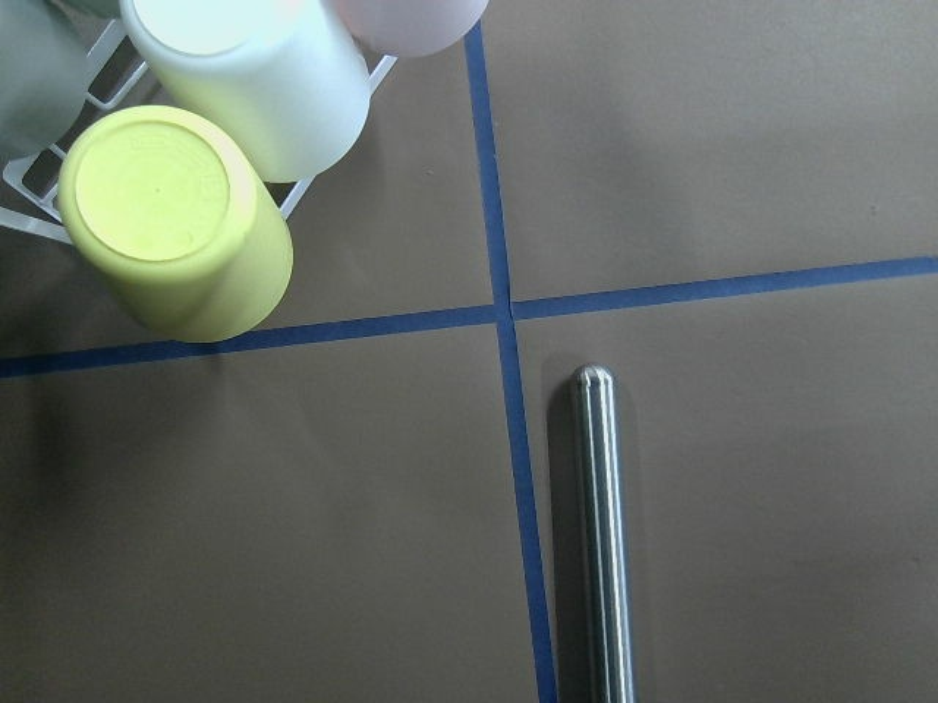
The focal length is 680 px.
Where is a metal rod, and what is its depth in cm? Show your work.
Location: (594, 384)
Edges: (586, 535), (624, 533)
Span in the image = sqrt((624 - 586)^2 + (535 - 533)^2) = 38 px
True span ≈ 1.9 cm
Depth = focal length * true span / span in the image = 680 * 1.9 / 38 = 34.0 cm
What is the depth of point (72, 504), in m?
0.360
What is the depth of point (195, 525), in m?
0.361
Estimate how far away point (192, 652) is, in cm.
36.0
